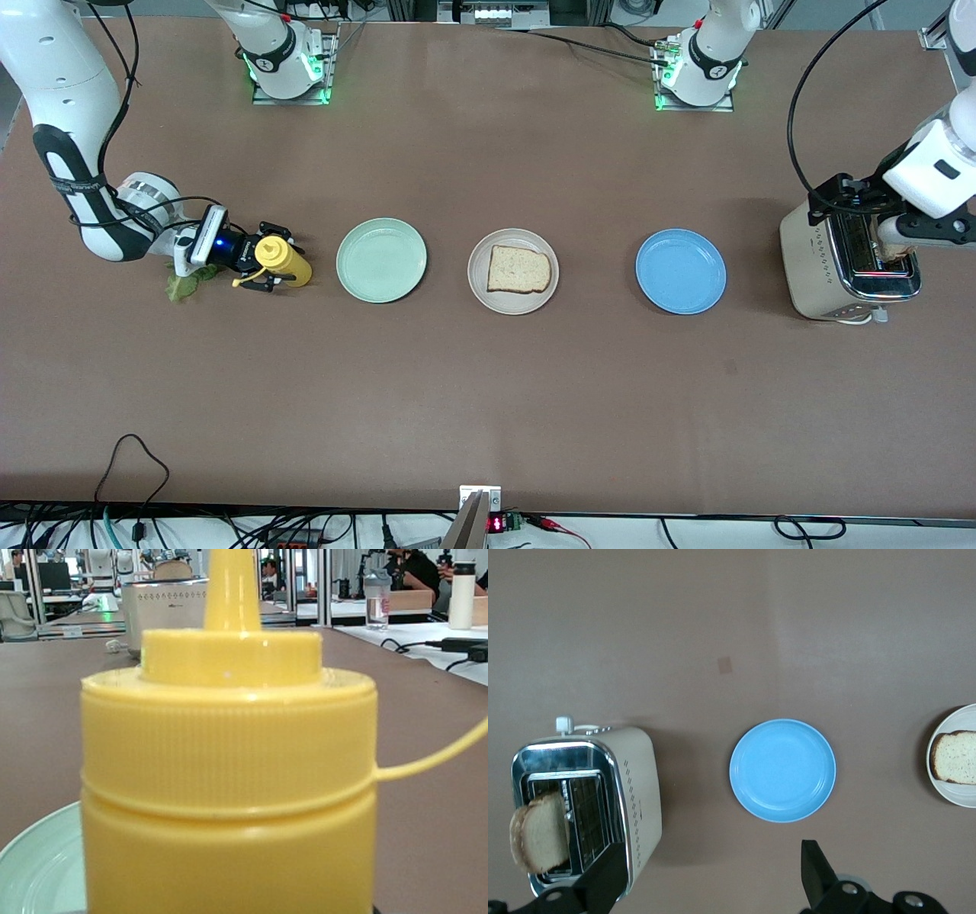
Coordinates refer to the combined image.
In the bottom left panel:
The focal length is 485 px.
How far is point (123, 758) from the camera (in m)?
0.082
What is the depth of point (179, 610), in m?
1.126
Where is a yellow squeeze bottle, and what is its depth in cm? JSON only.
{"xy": [227, 820], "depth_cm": 8.0}
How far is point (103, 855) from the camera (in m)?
0.087
